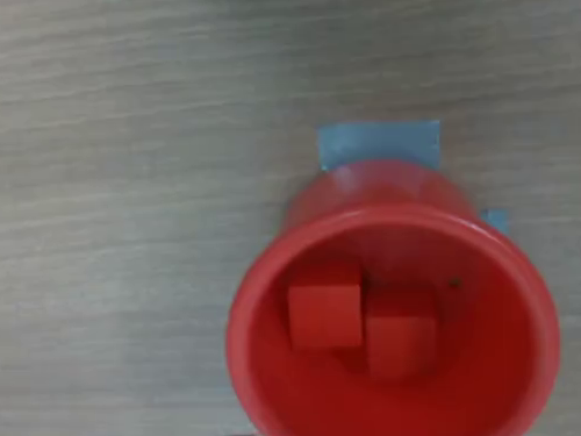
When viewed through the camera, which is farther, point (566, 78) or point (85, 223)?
point (85, 223)

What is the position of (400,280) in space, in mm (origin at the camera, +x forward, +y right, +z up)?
(267, 41, -24)

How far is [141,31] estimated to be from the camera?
0.25 meters

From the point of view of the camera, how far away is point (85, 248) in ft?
0.93

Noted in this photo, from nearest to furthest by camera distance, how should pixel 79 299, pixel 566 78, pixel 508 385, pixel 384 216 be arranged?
pixel 384 216
pixel 508 385
pixel 566 78
pixel 79 299

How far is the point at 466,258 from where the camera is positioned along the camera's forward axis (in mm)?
258

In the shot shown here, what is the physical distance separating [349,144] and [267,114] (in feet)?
0.10

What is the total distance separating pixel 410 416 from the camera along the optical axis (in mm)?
240

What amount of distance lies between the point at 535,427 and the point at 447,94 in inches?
5.78

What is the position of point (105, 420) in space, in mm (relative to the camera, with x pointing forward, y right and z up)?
(313, -80, -88)

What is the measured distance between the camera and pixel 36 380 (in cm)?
30.8

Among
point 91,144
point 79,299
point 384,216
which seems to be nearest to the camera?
point 384,216

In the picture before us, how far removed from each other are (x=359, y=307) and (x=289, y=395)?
1.49 inches

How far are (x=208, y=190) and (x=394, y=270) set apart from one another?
0.08 meters

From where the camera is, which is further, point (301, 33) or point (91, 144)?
point (91, 144)

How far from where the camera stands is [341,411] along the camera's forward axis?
242 millimetres

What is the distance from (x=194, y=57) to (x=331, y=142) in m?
0.06

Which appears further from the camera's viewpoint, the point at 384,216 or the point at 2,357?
the point at 2,357

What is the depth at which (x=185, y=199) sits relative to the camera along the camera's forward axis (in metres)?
0.27

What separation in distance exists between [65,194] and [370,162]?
117mm

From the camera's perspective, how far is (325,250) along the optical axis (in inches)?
10.37

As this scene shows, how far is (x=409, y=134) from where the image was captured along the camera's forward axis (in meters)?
0.26

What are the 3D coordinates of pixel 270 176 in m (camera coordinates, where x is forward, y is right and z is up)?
(0.266, -0.008, 0.016)
